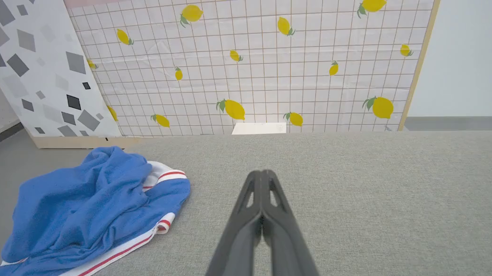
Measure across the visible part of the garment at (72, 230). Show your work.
Actual size ~ 12.7 cm
Opposite edges: (38, 177), (98, 271)
Size in pixels = sqrt((98 - 38)**2 + (271 - 177)**2) = 112 px
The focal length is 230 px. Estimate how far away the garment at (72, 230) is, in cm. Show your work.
Distance = focal length * actual size / size in pixels = 230 * 12.7 / 112 = 26.1 cm
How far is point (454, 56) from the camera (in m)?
0.903
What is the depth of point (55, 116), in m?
1.081
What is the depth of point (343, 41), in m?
0.771
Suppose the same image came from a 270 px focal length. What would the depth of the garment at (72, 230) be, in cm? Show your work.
Distance = focal length * actual size / size in pixels = 270 * 12.7 / 112 = 30.6 cm
